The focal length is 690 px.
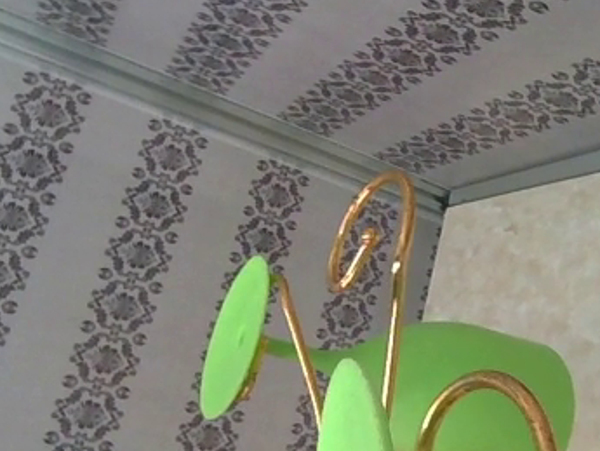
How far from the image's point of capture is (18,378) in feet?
2.442

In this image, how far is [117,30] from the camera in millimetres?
722

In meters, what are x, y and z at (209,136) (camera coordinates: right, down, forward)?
(-0.106, -0.106, 0.841)

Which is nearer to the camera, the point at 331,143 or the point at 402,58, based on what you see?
the point at 402,58

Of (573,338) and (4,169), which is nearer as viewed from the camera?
(573,338)

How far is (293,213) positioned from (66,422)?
347mm

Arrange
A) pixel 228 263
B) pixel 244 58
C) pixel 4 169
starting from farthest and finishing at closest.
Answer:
pixel 228 263 → pixel 4 169 → pixel 244 58

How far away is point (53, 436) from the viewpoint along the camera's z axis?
750 mm

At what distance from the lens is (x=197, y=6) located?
62.7cm

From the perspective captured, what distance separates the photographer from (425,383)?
1.022ft

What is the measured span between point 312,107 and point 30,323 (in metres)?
0.378

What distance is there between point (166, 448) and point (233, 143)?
0.363 metres

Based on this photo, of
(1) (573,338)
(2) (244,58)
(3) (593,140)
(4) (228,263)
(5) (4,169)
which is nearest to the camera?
(1) (573,338)

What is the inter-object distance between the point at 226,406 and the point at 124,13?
503 millimetres

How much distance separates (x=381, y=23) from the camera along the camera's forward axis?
564 millimetres

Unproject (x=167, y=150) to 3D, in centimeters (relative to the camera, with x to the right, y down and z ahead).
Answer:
(-15.1, -8.6, 82.2)

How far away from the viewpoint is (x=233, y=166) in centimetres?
84.9

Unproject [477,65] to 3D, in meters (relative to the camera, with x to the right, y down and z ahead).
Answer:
(0.154, -0.139, 0.582)

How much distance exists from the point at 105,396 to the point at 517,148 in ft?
1.718

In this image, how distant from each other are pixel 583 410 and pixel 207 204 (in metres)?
0.483

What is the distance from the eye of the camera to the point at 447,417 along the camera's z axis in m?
0.312

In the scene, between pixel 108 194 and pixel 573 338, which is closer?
pixel 573 338

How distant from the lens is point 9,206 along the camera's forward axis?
2.488ft
